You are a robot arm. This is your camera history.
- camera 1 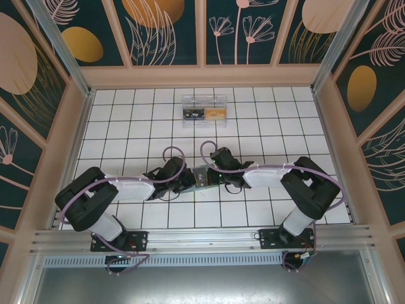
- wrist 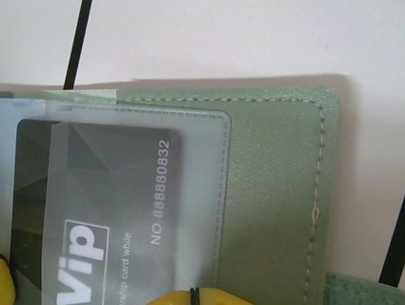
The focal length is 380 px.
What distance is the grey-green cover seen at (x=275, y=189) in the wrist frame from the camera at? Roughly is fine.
Maybe 88 mm.

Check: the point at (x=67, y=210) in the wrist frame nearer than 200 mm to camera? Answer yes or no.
Yes.

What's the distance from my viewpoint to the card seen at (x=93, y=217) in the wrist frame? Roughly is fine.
It's 102 mm away.

